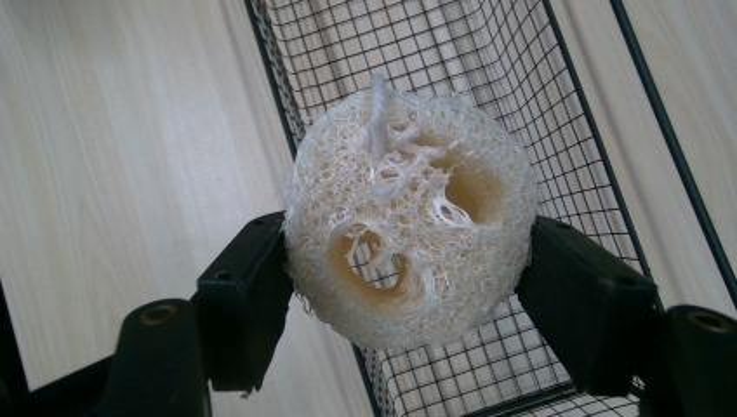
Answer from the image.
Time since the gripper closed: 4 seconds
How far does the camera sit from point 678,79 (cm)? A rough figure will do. 26 centimetres
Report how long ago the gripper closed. The gripper closed 4 seconds ago.
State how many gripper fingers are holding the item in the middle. Two fingers
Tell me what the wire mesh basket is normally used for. Holding and storing items
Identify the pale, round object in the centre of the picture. It is a loofah sponge.
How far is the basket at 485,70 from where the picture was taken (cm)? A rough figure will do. 27 centimetres
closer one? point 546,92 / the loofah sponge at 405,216 the loofah sponge at 405,216
